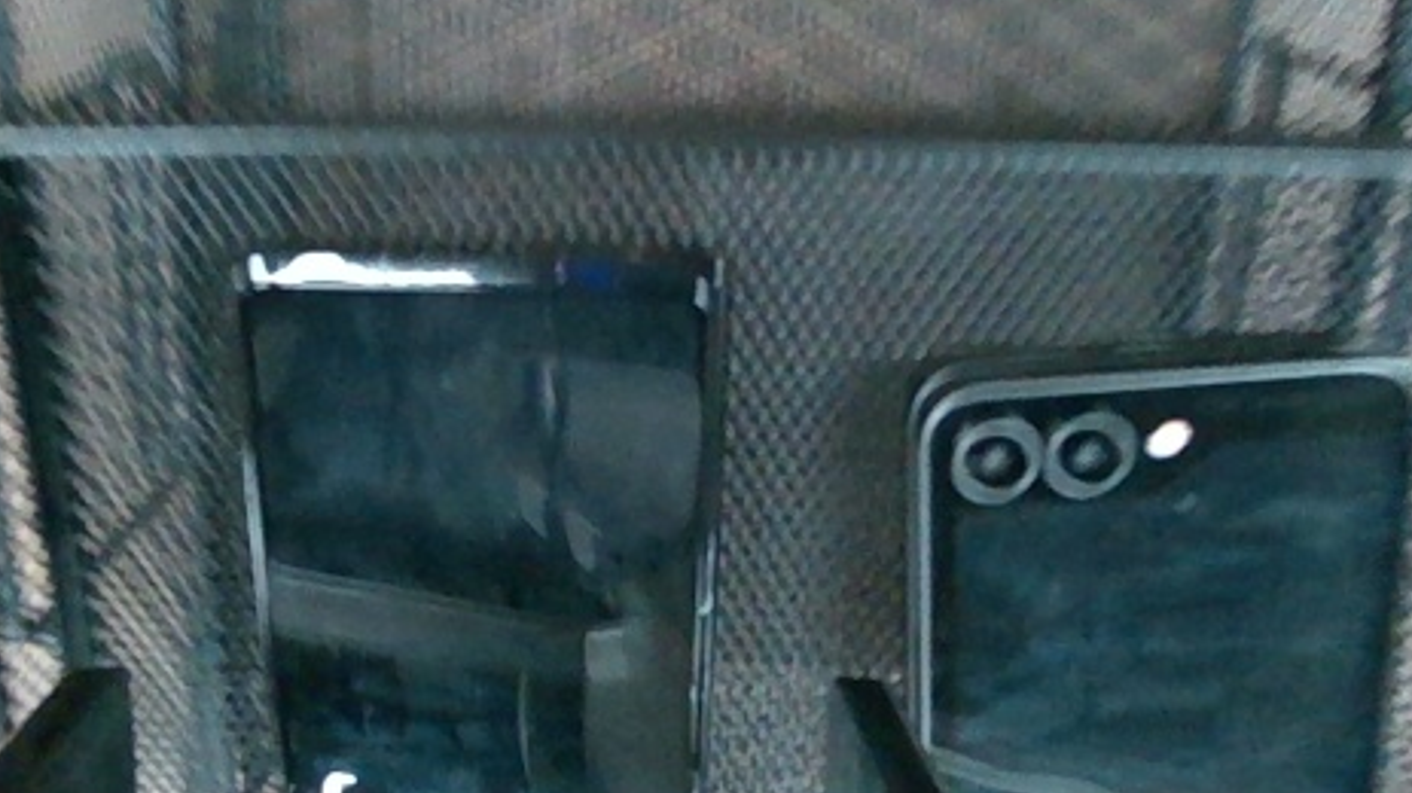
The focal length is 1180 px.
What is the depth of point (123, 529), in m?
0.224
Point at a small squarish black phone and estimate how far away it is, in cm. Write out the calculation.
Location: (1166, 593)
Endpoints: (910, 616), (1398, 616)
Size in pixels = 1398 - 910 = 488 px
True size: about 7.8 cm
Depth = focal length * true size / size in pixels = 1180 * 7.8 / 488 = 18.9 cm
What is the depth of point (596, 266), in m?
0.224
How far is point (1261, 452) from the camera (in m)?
0.178
